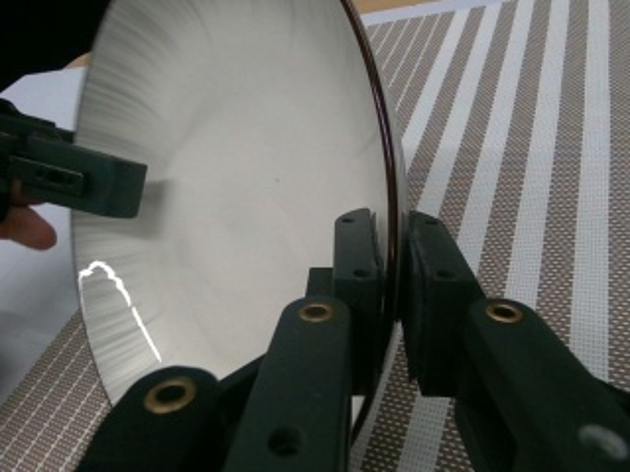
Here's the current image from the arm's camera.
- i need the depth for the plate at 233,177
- 17.4 centimeters
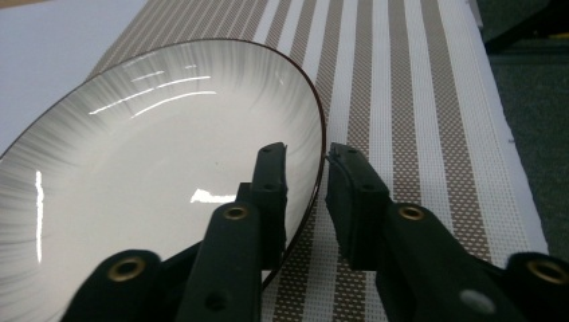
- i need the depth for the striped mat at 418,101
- 16.0 centimeters
